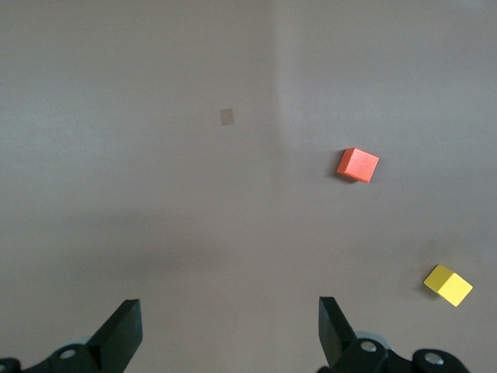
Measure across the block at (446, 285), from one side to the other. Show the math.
Physical size ≈ 5.0 cm
Edge pixels: (440, 295), (456, 274)
Size in the image = √((456 - 440)² + (295 - 274)²) = 26 px
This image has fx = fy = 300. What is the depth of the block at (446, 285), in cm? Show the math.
Distance = focal length · physical size / size in the image = 300 · 5.0 / 26 = 57.7 cm
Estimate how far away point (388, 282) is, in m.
0.605
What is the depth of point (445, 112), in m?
0.574
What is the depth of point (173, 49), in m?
0.547
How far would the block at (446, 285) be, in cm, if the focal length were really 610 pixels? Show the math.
Distance = focal length · physical size / size in the image = 610 · 5.0 / 26 = 117.3 cm
